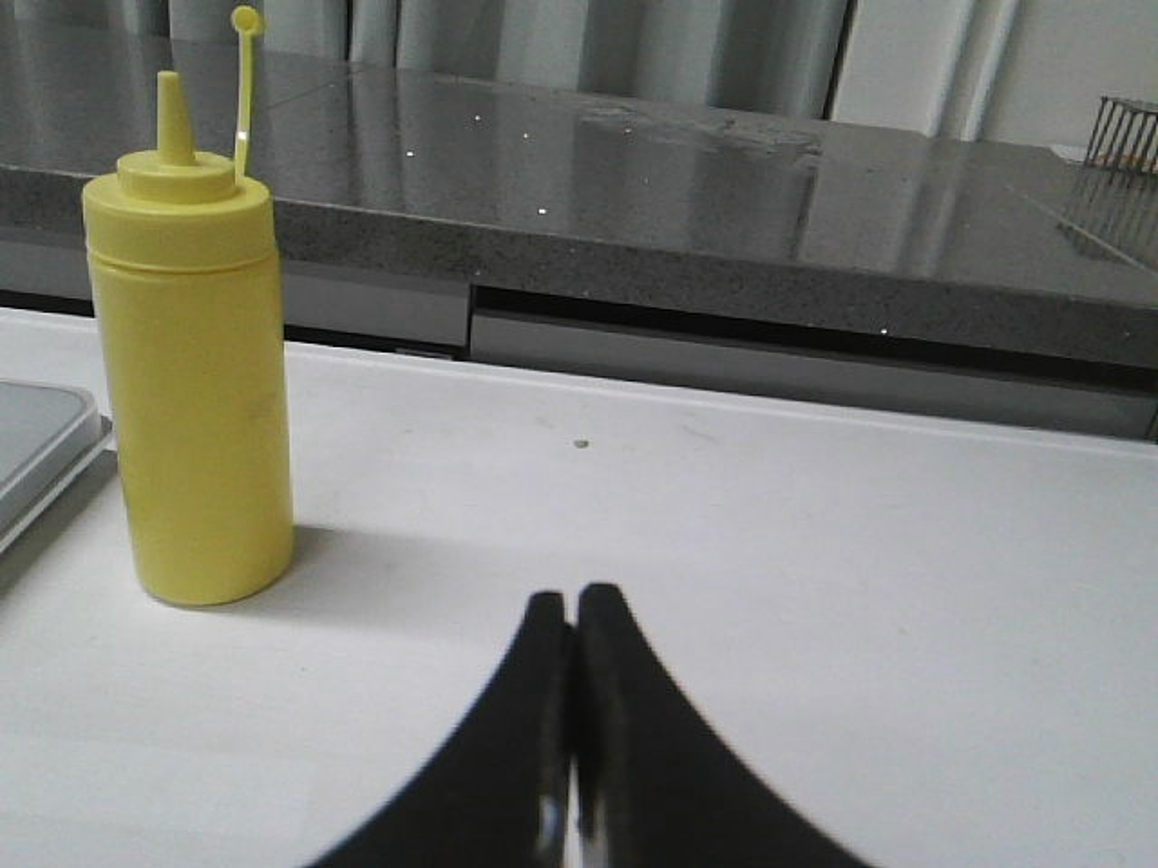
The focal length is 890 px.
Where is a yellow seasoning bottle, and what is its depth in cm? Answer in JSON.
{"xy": [178, 226], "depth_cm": 28.8}
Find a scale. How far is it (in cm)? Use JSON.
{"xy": [55, 429], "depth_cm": 40.0}
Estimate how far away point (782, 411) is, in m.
0.57
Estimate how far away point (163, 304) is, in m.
0.30
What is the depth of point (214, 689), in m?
0.32
